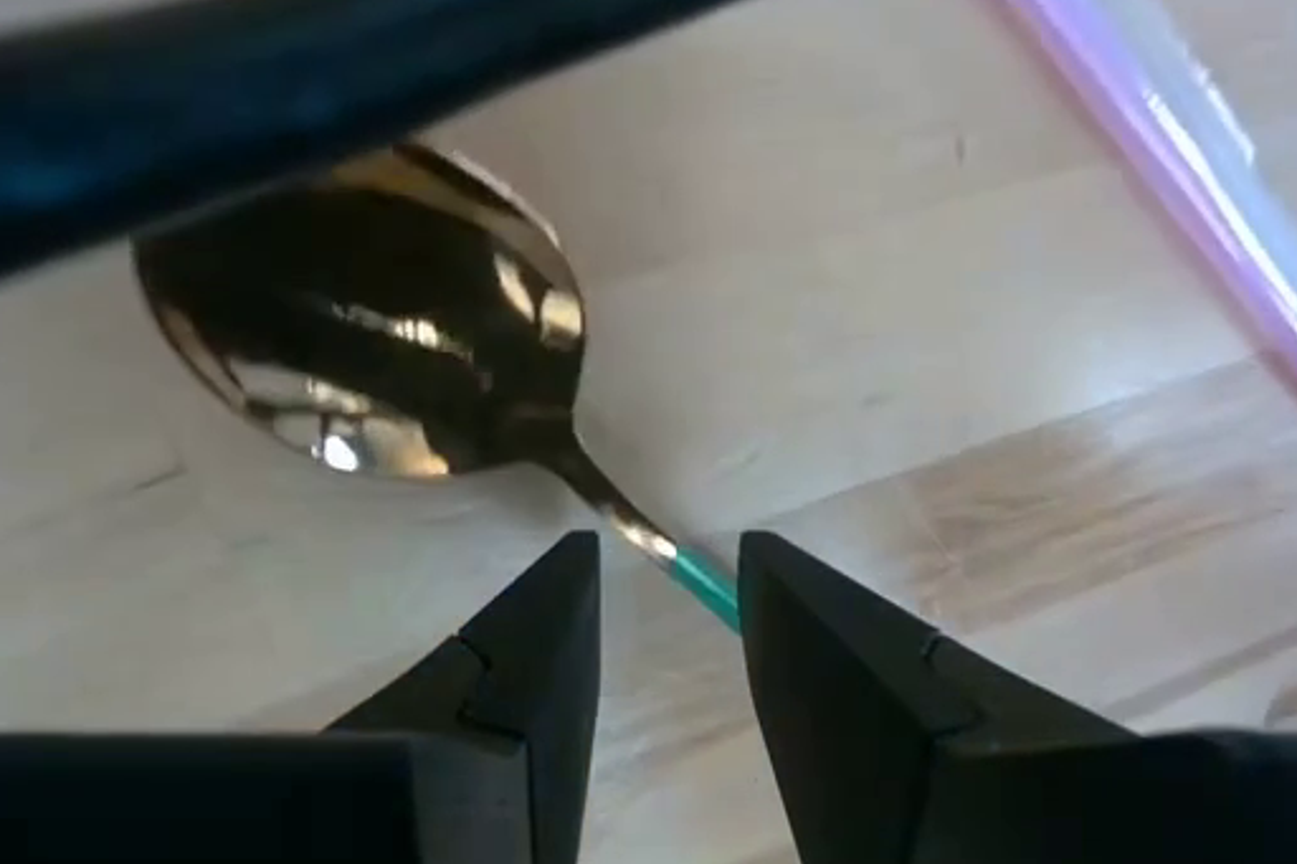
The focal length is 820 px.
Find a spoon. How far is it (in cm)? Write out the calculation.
Location: (368, 305)
Edge pixels: (420, 476), (528, 208)
Apparent span = √((528 - 420)² + (476 - 208)²) = 289 px
Real span ≈ 3.5 cm
Distance from the camera = focal length × real span / apparent span = 820 × 3.5 / 289 = 9.9 cm
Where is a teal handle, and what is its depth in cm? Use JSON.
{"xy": [692, 573], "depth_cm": 13.0}
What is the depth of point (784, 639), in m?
0.087
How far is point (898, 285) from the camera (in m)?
0.118
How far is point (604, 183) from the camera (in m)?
0.096
